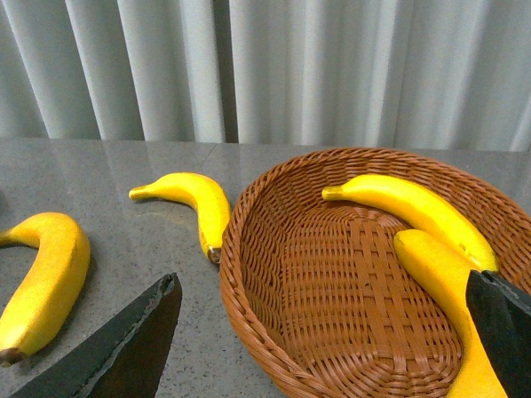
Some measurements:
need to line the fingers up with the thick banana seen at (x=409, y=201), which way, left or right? right
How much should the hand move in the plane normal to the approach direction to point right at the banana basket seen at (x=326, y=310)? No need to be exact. right by 2 centimeters, down by 15 centimeters
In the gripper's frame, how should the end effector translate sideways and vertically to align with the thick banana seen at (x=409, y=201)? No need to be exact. right by 12 centimeters, down by 11 centimeters
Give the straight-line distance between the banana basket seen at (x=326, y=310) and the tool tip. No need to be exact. 20 centimeters
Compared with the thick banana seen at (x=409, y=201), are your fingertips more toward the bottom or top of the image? bottom
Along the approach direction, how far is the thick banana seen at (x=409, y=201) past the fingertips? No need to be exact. 24 centimeters
